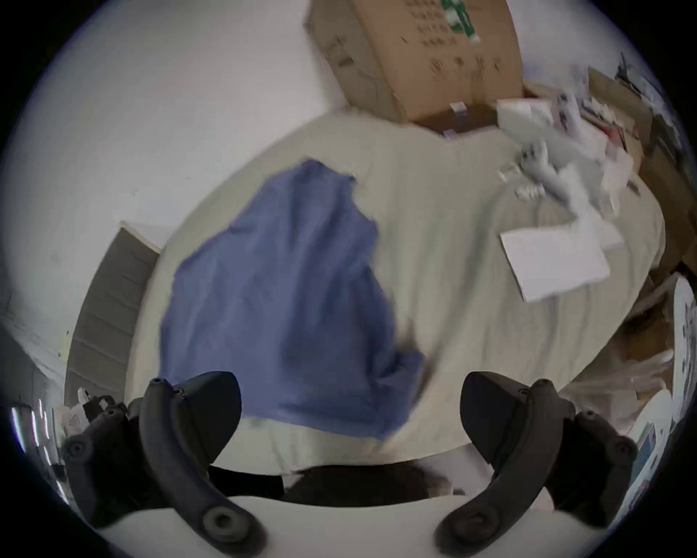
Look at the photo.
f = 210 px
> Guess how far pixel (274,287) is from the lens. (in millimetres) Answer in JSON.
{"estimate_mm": 308}
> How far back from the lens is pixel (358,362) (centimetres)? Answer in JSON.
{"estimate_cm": 20.6}
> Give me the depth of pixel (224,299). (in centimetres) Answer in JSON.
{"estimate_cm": 35.0}
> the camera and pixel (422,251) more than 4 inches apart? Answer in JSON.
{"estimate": true}
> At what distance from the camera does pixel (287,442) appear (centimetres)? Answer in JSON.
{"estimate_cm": 19.1}
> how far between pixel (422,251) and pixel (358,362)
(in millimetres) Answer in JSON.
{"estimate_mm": 148}
